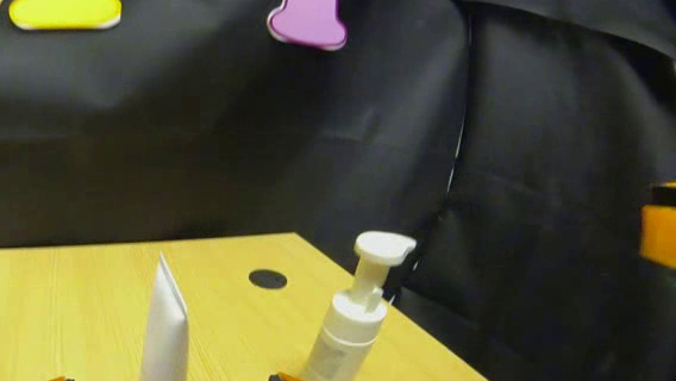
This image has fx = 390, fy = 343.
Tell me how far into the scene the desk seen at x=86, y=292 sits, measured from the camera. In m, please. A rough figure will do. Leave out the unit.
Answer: 0.33
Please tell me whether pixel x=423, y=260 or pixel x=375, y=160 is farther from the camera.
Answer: pixel x=423, y=260
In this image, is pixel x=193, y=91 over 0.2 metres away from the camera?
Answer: Yes.
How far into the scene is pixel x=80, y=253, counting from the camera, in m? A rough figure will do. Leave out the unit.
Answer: 0.41
